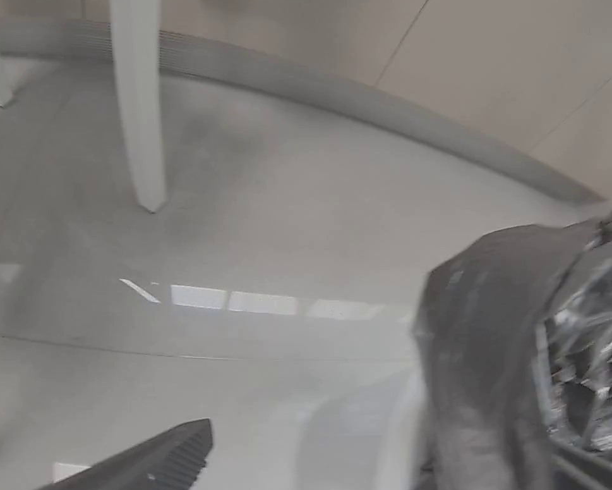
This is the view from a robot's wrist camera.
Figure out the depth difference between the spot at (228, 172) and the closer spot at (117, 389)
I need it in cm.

17 centimetres.

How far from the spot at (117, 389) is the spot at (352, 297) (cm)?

30 centimetres.

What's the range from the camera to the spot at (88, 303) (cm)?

32 centimetres.

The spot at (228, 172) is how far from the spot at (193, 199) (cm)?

7 centimetres.

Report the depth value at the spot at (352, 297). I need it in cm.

43 centimetres.

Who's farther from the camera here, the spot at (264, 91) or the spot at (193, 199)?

The spot at (264, 91).

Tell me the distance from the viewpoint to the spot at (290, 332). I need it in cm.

38 centimetres.

